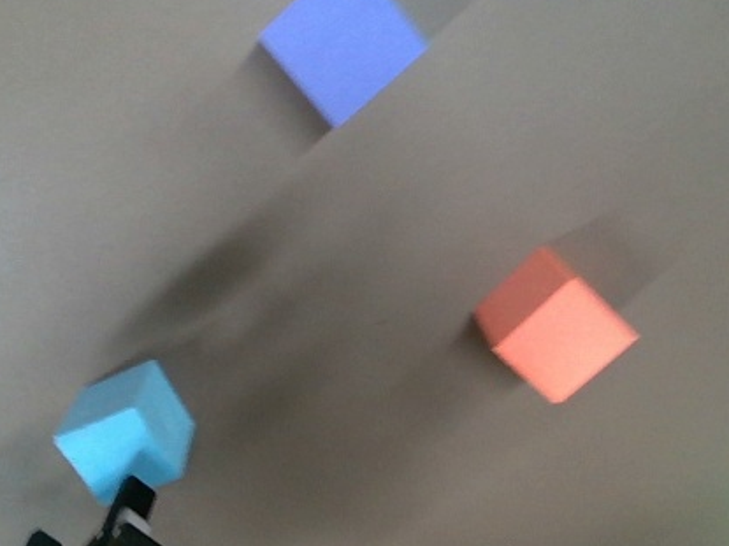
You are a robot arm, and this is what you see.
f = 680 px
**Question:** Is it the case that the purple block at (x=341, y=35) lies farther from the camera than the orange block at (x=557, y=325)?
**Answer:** No

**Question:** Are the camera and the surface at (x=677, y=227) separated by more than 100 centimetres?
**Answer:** No

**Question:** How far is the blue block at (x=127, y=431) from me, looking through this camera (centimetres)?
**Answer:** 38.8 centimetres

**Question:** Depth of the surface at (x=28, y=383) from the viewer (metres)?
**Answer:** 0.449 metres

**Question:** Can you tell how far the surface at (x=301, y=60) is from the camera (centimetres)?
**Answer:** 33.7 centimetres

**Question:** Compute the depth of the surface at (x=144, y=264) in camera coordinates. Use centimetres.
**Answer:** 42.7 centimetres

